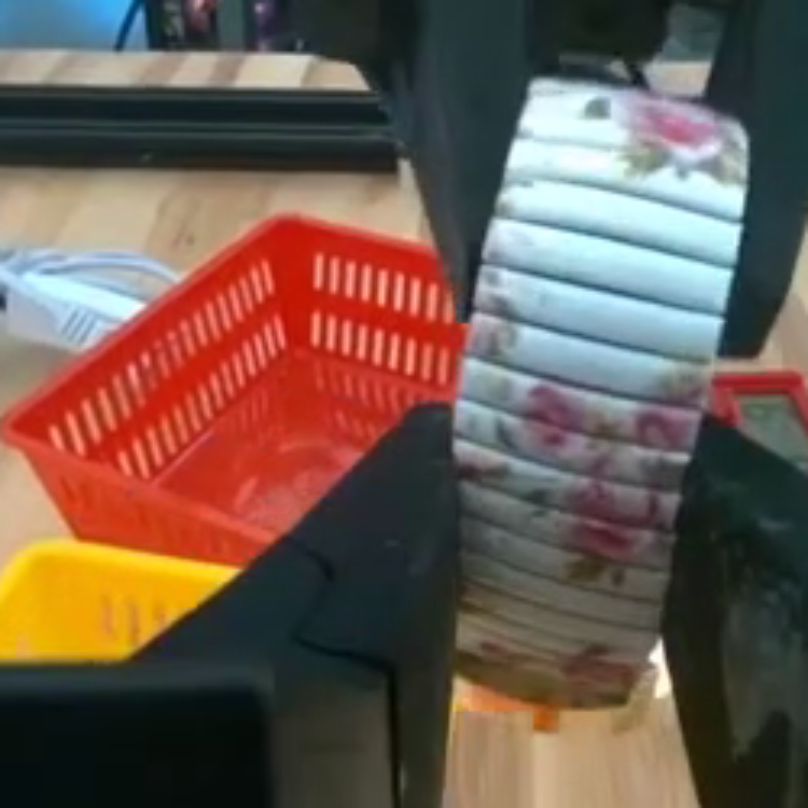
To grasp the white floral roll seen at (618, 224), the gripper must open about two centimetres.
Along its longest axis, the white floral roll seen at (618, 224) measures six centimetres.
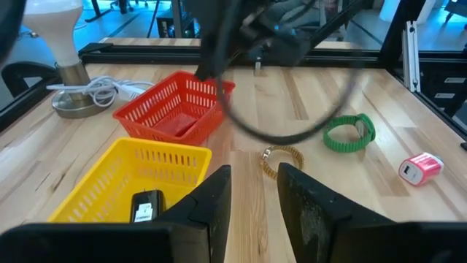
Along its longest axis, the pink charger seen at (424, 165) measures five centimetres.
